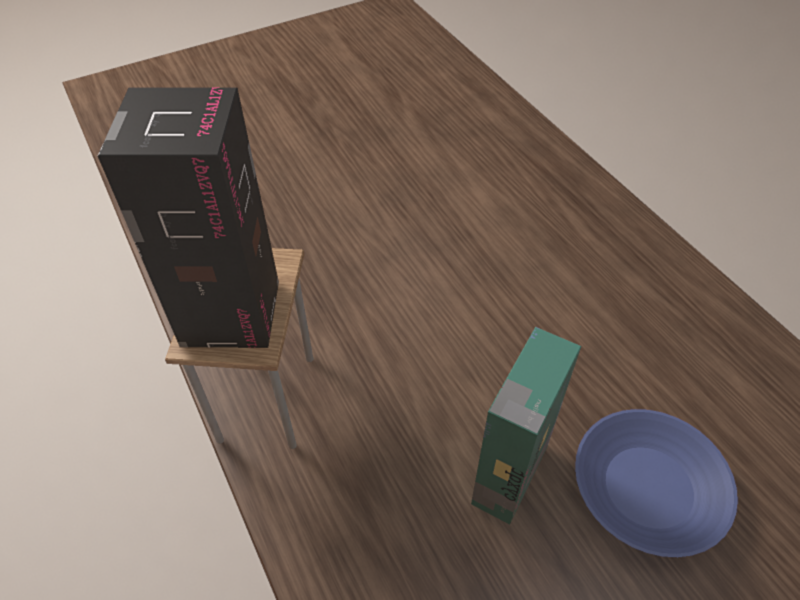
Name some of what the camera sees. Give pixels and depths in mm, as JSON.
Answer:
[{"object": "plate", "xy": [656, 483], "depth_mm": 659}]

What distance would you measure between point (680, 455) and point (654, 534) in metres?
0.090

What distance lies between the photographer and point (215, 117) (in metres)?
0.439

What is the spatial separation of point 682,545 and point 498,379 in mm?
235

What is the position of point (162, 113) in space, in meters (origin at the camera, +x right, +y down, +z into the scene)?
(-0.152, -0.120, 0.442)

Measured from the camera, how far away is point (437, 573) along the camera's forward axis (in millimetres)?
611

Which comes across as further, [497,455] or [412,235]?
[412,235]

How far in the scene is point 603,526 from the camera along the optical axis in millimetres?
614

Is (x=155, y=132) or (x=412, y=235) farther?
(x=412, y=235)

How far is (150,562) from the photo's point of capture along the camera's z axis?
1.238m

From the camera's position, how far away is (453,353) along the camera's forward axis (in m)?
0.762

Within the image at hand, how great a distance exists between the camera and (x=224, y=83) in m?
1.096

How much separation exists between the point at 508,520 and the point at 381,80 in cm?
73.4

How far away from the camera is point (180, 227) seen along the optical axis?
0.462m

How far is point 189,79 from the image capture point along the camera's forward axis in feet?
3.620

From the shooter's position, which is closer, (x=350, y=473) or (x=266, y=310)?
(x=266, y=310)

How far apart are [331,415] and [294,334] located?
0.115 m

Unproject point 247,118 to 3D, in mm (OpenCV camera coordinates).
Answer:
(-229, -273, 1037)
